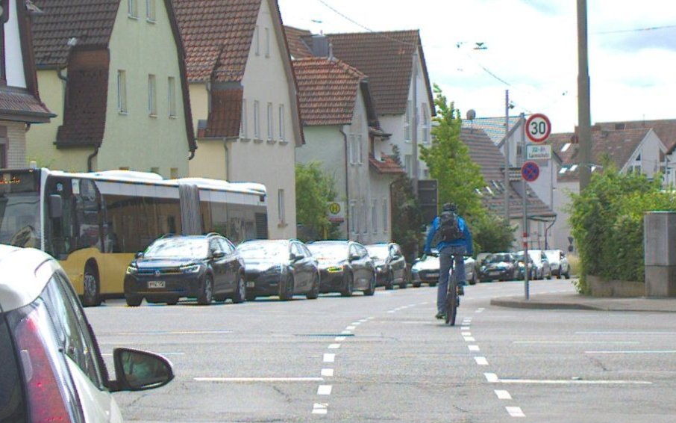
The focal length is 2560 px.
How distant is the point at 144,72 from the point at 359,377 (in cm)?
5177

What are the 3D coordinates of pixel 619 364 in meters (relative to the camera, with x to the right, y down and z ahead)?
(2.98, 1.61, 27.30)

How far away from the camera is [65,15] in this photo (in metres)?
75.0

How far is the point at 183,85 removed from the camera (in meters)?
79.7

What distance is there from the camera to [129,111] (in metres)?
74.0

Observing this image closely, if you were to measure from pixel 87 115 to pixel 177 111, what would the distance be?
5.64 meters

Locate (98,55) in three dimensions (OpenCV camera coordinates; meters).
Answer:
(-6.98, -4.50, 74.14)

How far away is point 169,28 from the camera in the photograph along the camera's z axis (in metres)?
78.2

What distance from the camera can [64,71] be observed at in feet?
242

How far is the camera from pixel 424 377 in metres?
25.1

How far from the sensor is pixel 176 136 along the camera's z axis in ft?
258

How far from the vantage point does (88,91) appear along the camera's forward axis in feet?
242

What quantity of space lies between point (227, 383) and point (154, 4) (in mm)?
54259

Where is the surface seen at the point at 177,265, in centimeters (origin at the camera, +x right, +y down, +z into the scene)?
(-332, 112, 5276)

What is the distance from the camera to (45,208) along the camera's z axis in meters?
52.6

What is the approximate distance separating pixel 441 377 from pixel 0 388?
18.7 m
